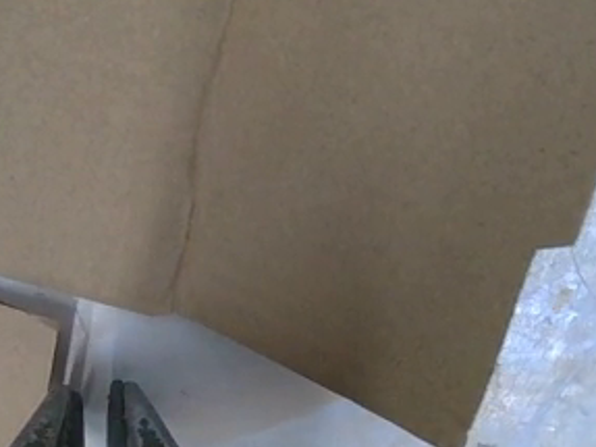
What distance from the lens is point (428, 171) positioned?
131 millimetres

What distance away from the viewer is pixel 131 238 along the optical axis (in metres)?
0.138

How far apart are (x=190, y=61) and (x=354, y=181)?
0.029 meters

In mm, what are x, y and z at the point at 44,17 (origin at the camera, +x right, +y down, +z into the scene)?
(-38, -30, 130)

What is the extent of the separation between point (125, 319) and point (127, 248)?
0.49 inches

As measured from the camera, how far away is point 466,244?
0.133 metres

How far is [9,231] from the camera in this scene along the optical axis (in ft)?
0.455

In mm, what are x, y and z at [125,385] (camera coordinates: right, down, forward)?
(-27, 26, 139)

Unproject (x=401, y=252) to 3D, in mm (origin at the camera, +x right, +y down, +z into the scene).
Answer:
(14, 4, 134)

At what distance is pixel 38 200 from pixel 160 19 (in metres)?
0.034

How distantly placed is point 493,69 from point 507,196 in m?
0.017

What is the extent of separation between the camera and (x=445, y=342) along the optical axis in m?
0.137

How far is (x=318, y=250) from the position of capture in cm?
13.5

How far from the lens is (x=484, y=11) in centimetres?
12.6

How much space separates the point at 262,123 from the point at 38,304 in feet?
0.154

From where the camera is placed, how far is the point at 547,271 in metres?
0.139

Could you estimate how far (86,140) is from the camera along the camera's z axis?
0.440ft
